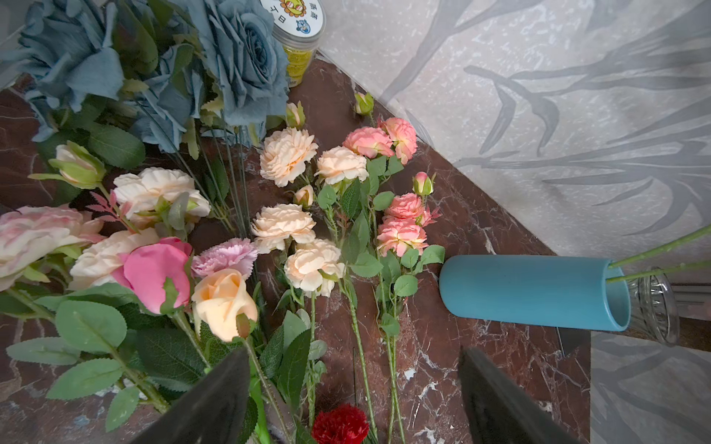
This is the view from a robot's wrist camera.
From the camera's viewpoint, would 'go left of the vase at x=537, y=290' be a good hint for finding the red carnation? Yes
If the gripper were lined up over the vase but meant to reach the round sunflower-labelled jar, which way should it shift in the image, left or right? Left
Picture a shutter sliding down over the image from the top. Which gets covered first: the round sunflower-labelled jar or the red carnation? The round sunflower-labelled jar
